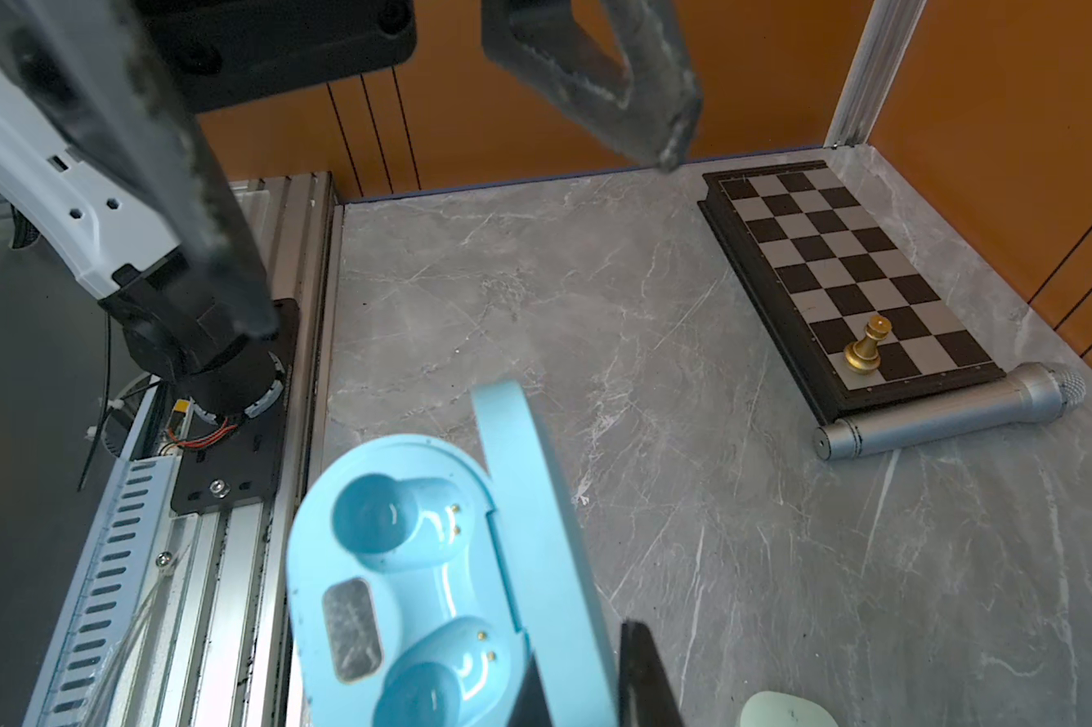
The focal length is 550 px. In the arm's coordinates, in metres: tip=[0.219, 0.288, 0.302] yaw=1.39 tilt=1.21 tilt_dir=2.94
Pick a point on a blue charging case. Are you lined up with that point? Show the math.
Blue charging case: pixel (420, 684)
Where the gripper would land, going straight down: (589, 651)
Gap right in the picture ≈ -0.029 m
Gap up in the picture ≈ -0.003 m
Picture right, in the arm's axes = (cos(yaw), sin(yaw)) = (cos(1.39), sin(1.39)) = (0.180, 0.984)
Picture up, in the arm's axes = (-sin(yaw), cos(yaw)) = (-0.984, 0.180)
Move = gap right × picture right + gap up × picture up = -0.029 × (0.180, 0.984) + (-0.003) × (-0.984, 0.180) = (-0.002, -0.029) m
Target = tip + move = (0.219, 0.288) + (-0.002, -0.029) = (0.217, 0.259) m
Distance to move = √((-0.002)² + (-0.029)²) = 0.029 m
Lined up (within 0.02 m)? 0.029 ≥ 0.02, so no
